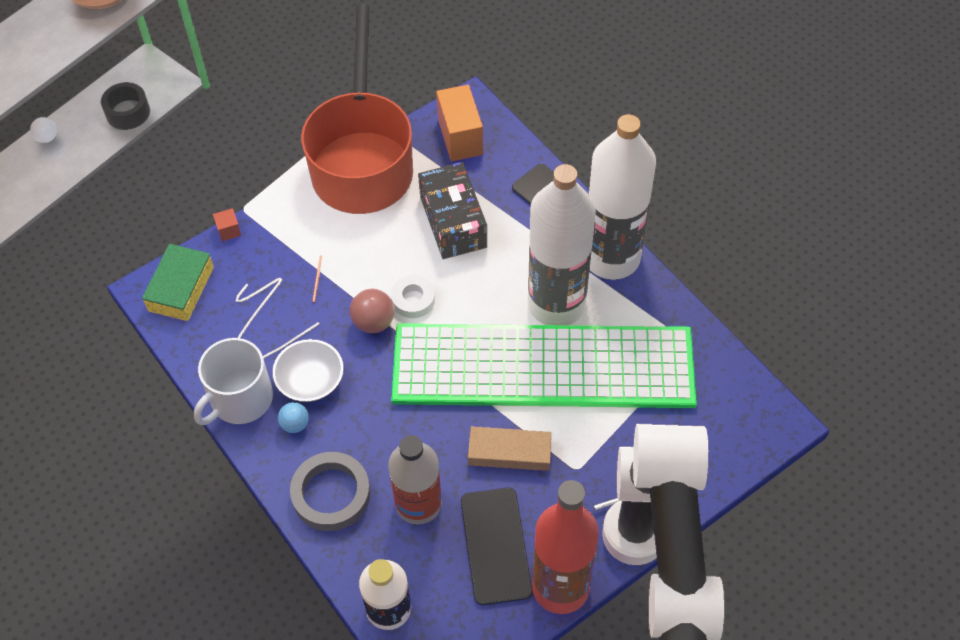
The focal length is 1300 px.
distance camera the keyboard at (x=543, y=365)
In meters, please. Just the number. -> 1.88
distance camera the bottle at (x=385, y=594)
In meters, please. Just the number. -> 1.61
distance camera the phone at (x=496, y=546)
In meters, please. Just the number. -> 1.75
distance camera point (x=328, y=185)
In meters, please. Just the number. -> 2.00
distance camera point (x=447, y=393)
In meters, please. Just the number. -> 1.86
